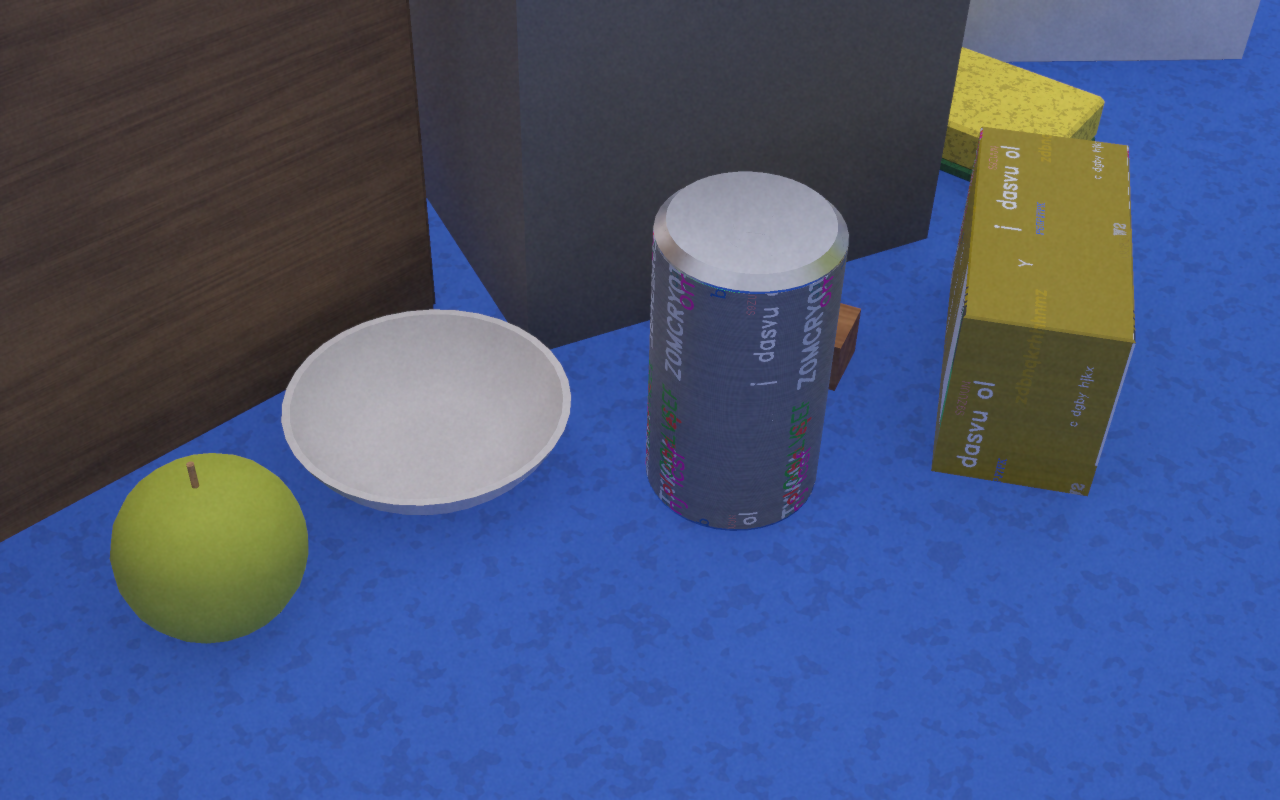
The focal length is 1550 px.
1. Estimate the camera's range to the bowl at pixel [426, 410]. Give it in centimetres. Number only.
62.3
2. Please report the distance between the lens and the can at pixel [741, 347]. Give it in centimetres. Number only.
51.7
3. Estimate how far from the lens the box at pixel [1037, 312] is. Give it in centimetres. Number only.
55.7
4. Need the closer of the surface at [219, 602] and the surface at [894, 420] to the camera.
surface at [219, 602]
5. Determine the distance from the can at pixel [741, 347] to the bowl at pixel [426, 410]. Give it in centimetres. Number only.
16.1
